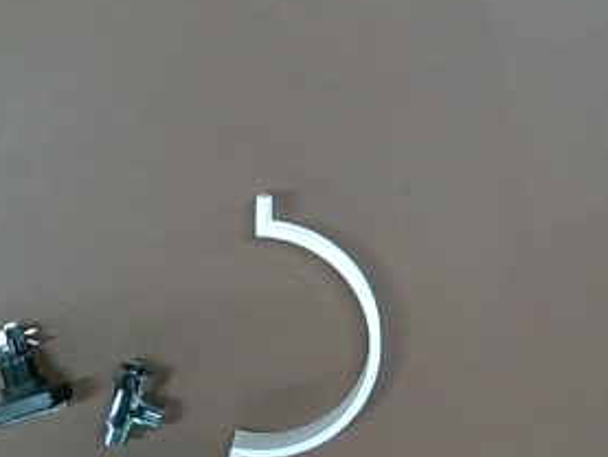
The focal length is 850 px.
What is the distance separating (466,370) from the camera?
0.577m

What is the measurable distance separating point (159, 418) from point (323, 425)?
0.370 feet

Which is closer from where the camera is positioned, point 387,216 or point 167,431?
point 387,216

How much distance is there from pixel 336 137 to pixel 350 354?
0.148 metres

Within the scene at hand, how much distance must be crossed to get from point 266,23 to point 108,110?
119mm

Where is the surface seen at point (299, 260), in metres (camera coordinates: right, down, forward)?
(-0.002, 0.021, 0.573)

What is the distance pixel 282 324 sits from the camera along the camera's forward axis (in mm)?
581

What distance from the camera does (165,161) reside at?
1.865 ft

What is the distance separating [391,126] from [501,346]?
167 mm

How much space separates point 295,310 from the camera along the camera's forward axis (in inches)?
22.80

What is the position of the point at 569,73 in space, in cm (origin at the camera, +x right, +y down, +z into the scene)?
(17.1, -9.9, 54.0)

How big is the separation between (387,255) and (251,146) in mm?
116

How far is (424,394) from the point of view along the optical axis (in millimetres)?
582

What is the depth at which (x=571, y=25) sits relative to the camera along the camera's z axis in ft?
1.754

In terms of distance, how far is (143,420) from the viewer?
0.586m

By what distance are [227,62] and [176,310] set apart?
170mm

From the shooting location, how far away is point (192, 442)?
60.0 cm

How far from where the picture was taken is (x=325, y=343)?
58.1 centimetres

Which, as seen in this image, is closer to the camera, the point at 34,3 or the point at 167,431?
the point at 34,3

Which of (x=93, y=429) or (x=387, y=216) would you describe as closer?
(x=387, y=216)

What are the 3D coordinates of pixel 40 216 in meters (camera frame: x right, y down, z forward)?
(-0.176, -0.008, 0.581)
